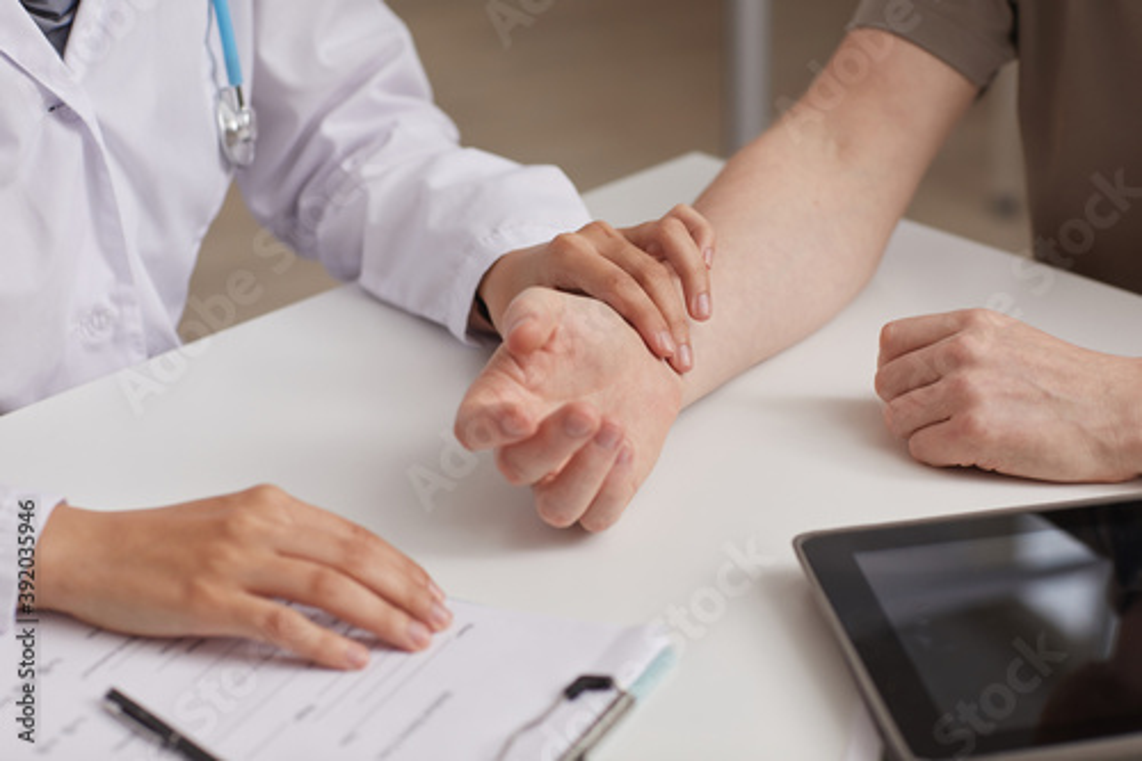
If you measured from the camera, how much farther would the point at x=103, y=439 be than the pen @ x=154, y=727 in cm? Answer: Approx. 18.5 centimeters.
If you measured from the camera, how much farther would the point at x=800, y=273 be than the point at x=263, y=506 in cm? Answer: Approx. 21.0 centimeters.
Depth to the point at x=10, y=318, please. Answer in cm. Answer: Approx. 98.6 centimeters.
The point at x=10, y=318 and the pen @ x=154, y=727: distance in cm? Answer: Approx. 35.5 centimeters.
